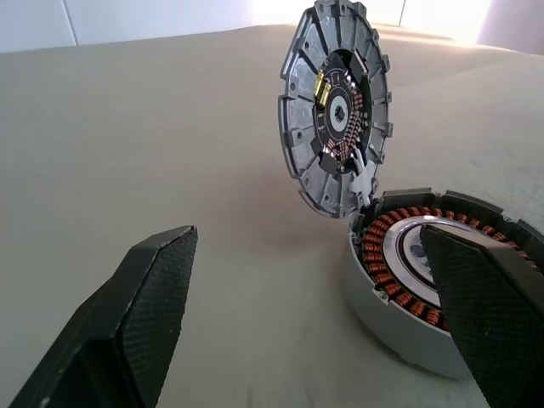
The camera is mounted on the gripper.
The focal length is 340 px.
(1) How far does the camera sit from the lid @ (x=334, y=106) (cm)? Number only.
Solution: 15.4
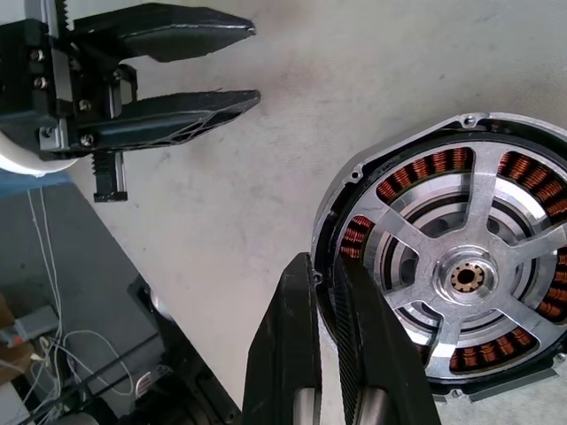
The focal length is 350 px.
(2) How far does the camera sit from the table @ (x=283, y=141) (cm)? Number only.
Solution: 18.0
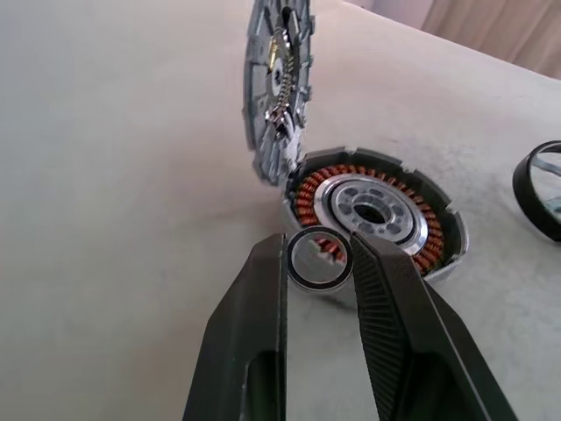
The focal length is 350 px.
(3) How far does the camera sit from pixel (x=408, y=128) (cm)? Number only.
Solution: 29.0
